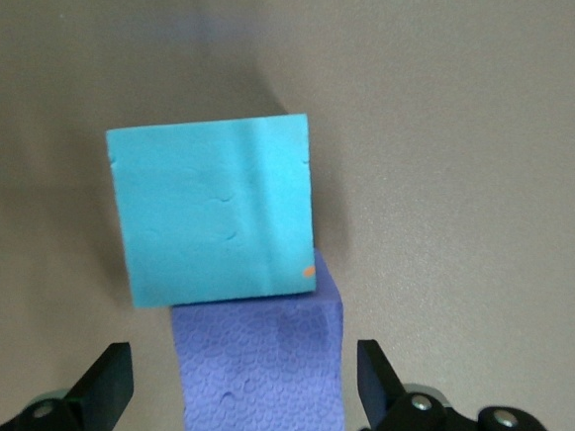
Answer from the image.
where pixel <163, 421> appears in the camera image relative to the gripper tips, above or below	Below.
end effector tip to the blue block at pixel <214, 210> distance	7 centimetres.
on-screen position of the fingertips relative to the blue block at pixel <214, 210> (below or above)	Below.
